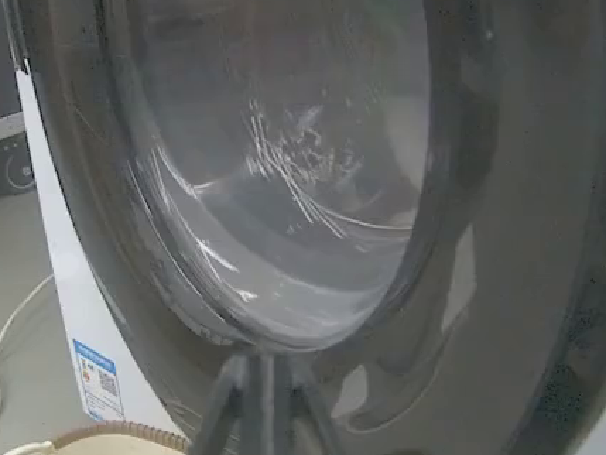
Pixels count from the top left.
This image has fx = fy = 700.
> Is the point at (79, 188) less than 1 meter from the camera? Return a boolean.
true
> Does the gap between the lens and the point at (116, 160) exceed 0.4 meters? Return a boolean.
true
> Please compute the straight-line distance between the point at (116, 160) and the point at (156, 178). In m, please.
0.033 meters
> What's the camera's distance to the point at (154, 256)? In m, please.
0.512 meters
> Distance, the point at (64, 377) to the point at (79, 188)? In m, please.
0.431 meters
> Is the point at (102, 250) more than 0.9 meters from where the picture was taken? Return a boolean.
false
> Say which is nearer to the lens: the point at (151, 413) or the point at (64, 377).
the point at (151, 413)
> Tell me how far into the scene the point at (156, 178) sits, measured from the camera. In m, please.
0.521 meters
